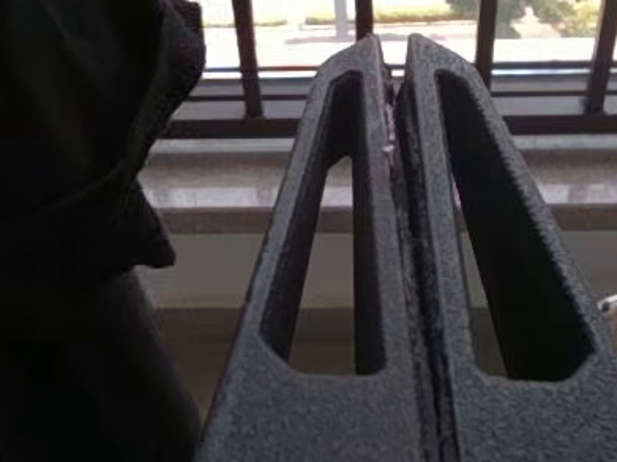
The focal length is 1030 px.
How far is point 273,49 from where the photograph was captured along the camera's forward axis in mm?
1149

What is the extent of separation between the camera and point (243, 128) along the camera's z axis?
45.78 inches

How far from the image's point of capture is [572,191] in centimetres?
112.8

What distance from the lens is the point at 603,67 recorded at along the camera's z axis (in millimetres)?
1083

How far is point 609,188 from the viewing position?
1130 mm

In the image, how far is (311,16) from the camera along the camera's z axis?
43.67 inches

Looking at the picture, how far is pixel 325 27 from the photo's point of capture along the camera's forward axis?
1.120 meters

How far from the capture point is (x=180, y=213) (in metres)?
1.148

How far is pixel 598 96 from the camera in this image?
3.657 feet
